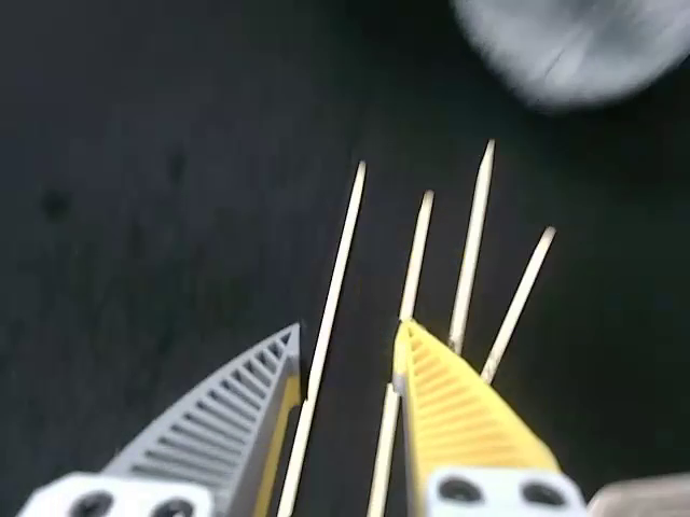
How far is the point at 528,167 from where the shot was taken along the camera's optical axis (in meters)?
0.26

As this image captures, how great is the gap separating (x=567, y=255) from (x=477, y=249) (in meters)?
0.04

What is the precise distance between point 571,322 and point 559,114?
11.6 centimetres

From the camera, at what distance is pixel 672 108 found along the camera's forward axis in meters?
0.27

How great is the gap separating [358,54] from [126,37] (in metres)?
0.14

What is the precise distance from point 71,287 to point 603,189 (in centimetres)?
28.4

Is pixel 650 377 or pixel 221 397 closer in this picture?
pixel 221 397

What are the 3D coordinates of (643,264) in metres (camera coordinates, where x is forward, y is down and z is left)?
(0.247, 0.006, -0.156)

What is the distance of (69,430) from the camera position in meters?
0.24

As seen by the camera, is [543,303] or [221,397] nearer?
[221,397]

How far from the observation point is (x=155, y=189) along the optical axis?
270 millimetres

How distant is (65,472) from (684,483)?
0.28 metres

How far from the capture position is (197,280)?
256mm

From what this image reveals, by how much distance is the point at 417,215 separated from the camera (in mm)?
263

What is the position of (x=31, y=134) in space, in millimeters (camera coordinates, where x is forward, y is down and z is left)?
(281, -67, 172)

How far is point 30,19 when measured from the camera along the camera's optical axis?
30.3 cm

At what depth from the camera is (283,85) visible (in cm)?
28.3

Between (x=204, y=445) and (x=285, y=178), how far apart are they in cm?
19.7

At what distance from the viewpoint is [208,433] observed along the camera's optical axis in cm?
8.9

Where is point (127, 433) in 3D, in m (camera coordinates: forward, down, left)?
(0.237, 0.088, 0.099)

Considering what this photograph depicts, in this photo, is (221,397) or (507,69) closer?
(221,397)
